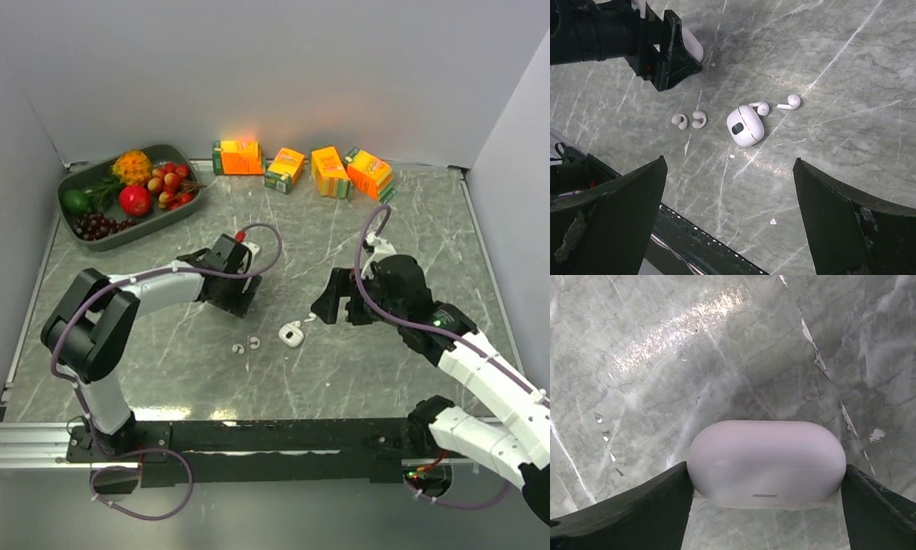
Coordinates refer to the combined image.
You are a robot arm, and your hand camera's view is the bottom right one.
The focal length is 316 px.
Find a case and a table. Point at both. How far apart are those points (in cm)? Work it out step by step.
Case: pixel (766, 459), depth ≈ 12.1 cm
Table: pixel (909, 334), depth ≈ 12.8 cm
Gap in the image plane ≈ 7.7 cm
Depth gap = 12.8 - 12.1 = 0.7 cm
Total distance = √(gap in the image plane² + depth gap²) = √(7.7² + 0.7²) = 7.7 cm
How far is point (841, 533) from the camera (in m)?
0.17
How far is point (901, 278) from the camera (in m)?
0.12
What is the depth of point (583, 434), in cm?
14.7
